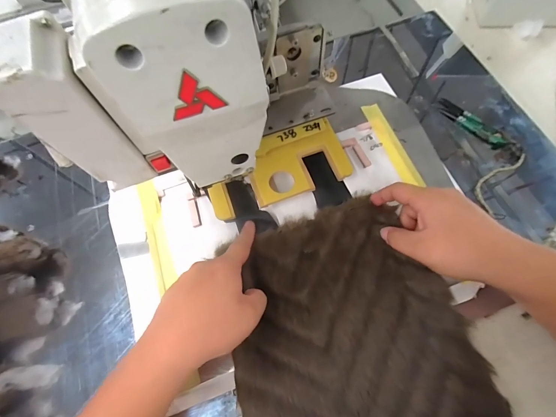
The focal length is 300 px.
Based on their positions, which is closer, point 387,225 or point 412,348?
point 412,348

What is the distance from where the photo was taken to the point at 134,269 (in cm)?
36.2

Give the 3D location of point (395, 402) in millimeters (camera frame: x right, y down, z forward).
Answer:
(115, 189, 289)

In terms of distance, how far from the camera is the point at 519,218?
0.369 metres

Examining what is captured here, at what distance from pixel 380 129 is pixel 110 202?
388 mm

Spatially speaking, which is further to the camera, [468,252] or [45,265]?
[45,265]

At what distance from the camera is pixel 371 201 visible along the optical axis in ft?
1.186

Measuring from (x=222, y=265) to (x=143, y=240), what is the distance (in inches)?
5.67

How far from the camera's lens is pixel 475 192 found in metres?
0.381

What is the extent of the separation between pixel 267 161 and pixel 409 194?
0.177 m

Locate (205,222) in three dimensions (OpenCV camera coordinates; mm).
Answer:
(-94, 19, 382)

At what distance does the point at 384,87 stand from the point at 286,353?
400 mm

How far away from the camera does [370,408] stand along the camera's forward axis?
0.288m

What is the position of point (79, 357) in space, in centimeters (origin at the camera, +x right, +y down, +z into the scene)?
(-22.0, 16.5, 32.8)

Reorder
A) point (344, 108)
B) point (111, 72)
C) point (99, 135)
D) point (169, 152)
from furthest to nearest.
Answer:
point (344, 108) → point (169, 152) → point (99, 135) → point (111, 72)

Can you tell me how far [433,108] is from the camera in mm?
433

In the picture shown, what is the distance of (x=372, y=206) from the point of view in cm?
36.1

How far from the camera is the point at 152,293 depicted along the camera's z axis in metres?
0.349

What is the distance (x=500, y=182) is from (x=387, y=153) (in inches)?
5.77

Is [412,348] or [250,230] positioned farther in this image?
[250,230]

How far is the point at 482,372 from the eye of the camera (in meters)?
0.298

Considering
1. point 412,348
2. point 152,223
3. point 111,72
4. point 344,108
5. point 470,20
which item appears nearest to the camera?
point 111,72

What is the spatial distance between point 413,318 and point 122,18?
34.4 centimetres
